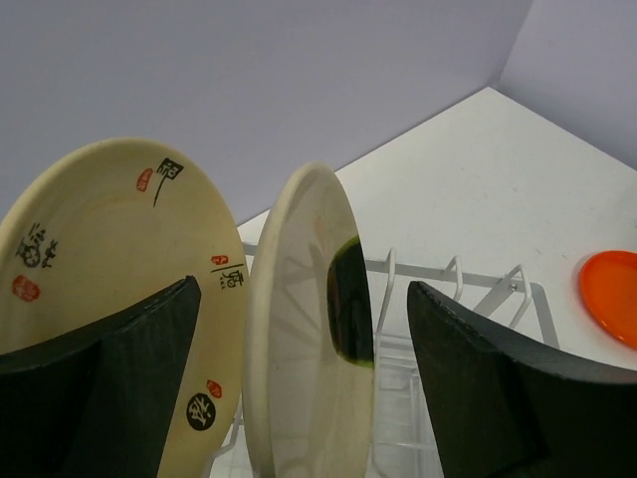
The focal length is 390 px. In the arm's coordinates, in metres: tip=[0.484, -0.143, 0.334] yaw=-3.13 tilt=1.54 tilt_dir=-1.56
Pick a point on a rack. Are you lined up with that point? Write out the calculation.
Rack: pixel (403, 450)
Going straight down, the gripper lands at: (301, 297)
Offset right in the image: about 0.102 m
Offset up in the image: about 0.000 m
Image right, in the arm's axes = (cos(yaw), sin(yaw)) = (cos(-3.13), sin(-3.13)) = (-1.000, -0.012)
Image up, in the arm's axes = (-sin(yaw), cos(yaw)) = (0.012, -1.000)
Move = offset right * image right + offset up * image up = 0.102 * (-1.000, -0.012) + 0.000 * (0.012, -1.000) = (-0.102, -0.001) m
New position = tip + move = (0.484, -0.143) + (-0.102, -0.001) = (0.382, -0.144) m
Distance to move = sqrt((-0.102)^2 + (-0.001)^2) = 0.102 m
Lined up (within 0.02 m)? 0.102 >= 0.02, so no
